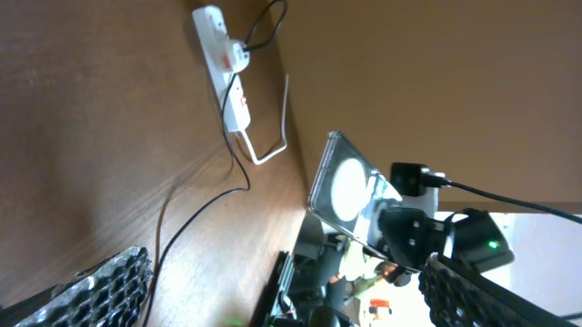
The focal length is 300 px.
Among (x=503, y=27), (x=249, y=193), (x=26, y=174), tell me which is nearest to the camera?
(x=26, y=174)

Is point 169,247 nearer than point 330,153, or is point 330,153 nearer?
point 330,153

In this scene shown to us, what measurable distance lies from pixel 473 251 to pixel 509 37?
1.840 feet

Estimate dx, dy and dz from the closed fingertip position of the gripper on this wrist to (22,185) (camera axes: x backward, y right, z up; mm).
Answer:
(-132, -208, 17)

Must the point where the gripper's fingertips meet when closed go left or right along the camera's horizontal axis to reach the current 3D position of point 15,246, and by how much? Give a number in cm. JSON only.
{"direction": "left", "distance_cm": 20.6}

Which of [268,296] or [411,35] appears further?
[411,35]

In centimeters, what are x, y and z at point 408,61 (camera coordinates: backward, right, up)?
(-75.3, 29.9, 26.4)

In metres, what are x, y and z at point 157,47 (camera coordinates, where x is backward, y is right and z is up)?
(-0.385, -0.176, 0.153)

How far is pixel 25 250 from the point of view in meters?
0.225

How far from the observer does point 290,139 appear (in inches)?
34.52

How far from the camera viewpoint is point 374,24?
746 mm

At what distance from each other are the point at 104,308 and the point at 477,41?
2.769 feet

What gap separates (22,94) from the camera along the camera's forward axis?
233mm

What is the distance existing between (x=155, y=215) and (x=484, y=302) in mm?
352

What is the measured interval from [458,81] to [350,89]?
272 millimetres

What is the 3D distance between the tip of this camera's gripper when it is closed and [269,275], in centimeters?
59.2

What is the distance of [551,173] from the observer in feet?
2.495

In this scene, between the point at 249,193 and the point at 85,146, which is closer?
the point at 85,146

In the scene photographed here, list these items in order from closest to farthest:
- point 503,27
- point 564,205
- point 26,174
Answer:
point 26,174 < point 503,27 < point 564,205

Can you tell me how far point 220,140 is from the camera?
0.509 metres

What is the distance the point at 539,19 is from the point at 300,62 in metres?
0.557

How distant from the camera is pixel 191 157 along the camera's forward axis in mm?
428

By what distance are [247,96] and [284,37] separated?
12.25 inches

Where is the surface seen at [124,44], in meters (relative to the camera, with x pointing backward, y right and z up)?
(-0.333, -0.191, 0.137)

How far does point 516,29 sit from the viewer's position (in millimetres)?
654

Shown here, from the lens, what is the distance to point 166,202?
373 millimetres

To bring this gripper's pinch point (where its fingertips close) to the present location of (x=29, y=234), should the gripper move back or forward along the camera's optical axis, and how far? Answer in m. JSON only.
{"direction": "forward", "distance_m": 0.133}
